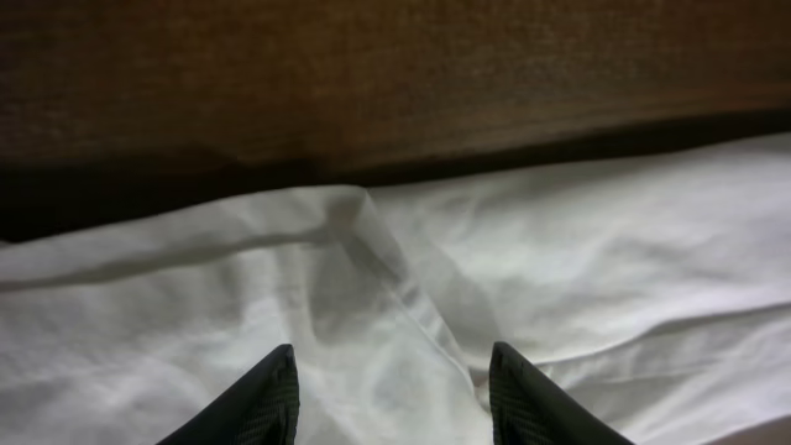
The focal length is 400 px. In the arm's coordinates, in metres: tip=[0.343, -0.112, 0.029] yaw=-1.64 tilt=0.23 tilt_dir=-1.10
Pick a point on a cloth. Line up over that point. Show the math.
Cloth: pixel (608, 263)
Going straight down, the gripper lands at: (374, 303)
Gap right in the picture ~ 0.081 m
Gap up in the picture ~ 0.007 m
Picture right, in the arm's axes = (cos(yaw), sin(yaw)) = (cos(-1.64), sin(-1.64)) = (-0.069, -0.998)
Picture up, in the arm's axes = (-sin(yaw), cos(yaw)) = (0.998, -0.069)
Move = gap right * picture right + gap up * picture up = 0.081 * (-0.069, -0.998) + 0.007 * (0.998, -0.069) = (0.001, -0.081) m
Goal = tip + move = (0.343, -0.112) + (0.001, -0.081) = (0.344, -0.193) m
Distance to move = sqrt(0.001**2 + (-0.081)**2) = 0.081 m
Already lined up (within 0.02 m)? 0.081 >= 0.02, so no
